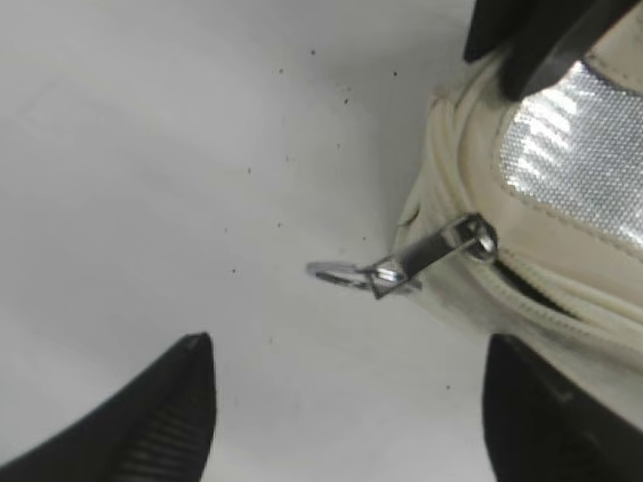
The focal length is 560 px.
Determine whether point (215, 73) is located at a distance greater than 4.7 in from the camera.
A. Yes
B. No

A

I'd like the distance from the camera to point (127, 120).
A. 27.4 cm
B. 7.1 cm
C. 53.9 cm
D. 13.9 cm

A

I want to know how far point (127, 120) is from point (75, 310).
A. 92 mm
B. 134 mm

A

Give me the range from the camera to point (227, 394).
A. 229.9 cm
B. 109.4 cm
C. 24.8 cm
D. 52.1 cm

C

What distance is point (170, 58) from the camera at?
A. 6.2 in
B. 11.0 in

B

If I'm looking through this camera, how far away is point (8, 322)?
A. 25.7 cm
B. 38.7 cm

A

